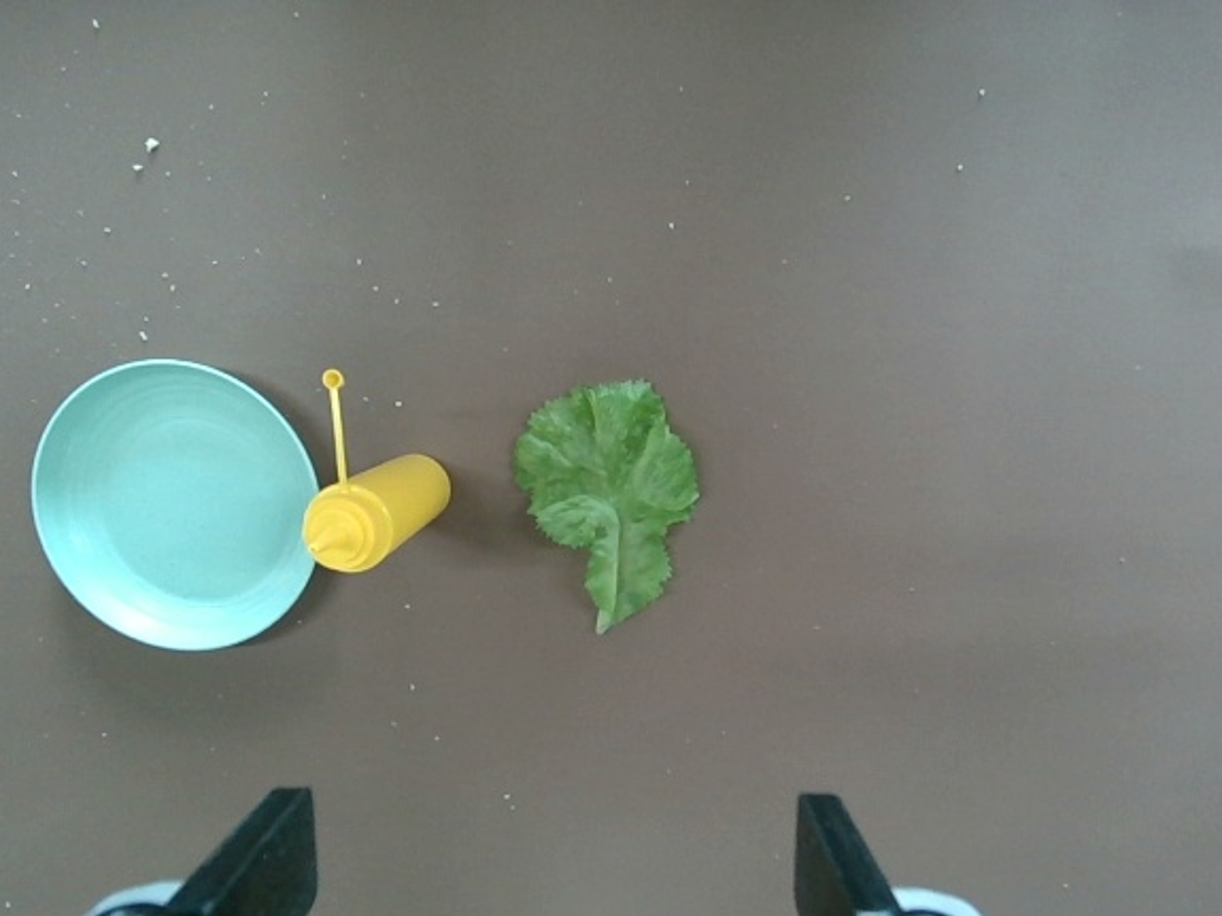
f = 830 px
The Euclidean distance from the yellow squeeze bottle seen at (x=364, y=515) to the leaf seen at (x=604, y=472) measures 18.0 centimeters.
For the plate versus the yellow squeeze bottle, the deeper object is the plate.
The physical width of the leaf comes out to 10.9 centimeters.
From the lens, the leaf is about 54.9 centimeters away.
